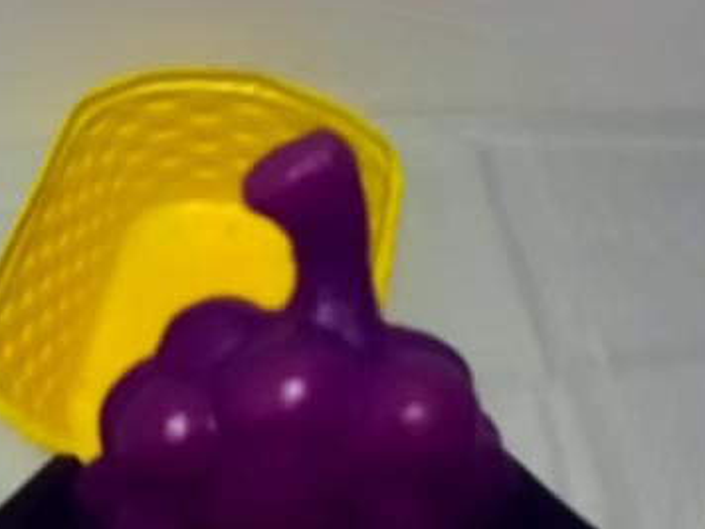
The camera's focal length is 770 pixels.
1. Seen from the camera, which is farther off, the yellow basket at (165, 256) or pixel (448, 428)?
The yellow basket at (165, 256).
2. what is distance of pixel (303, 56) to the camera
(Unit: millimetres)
Approximately 493 mm.
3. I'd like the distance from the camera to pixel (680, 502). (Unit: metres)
Approximately 0.424 m.
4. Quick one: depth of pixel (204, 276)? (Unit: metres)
Approximately 0.460 m.
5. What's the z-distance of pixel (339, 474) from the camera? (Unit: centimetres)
Approximately 9.3 cm.
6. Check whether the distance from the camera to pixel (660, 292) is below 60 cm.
Yes.
